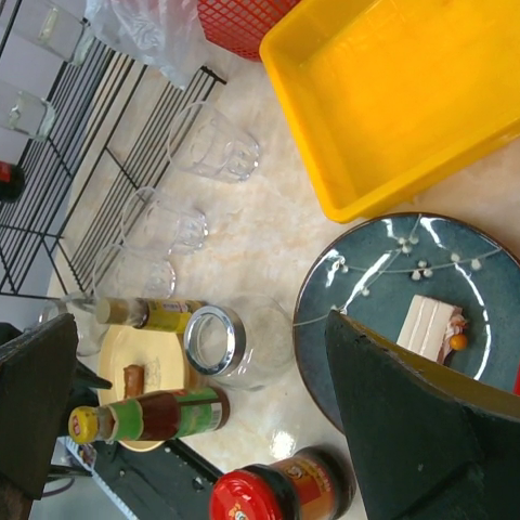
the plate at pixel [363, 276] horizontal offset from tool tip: 149mm right.
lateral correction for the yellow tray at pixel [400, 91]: Right.
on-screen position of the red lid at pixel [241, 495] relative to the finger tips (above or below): Below.
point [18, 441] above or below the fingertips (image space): Below.
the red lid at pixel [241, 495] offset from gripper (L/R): 25mm right.
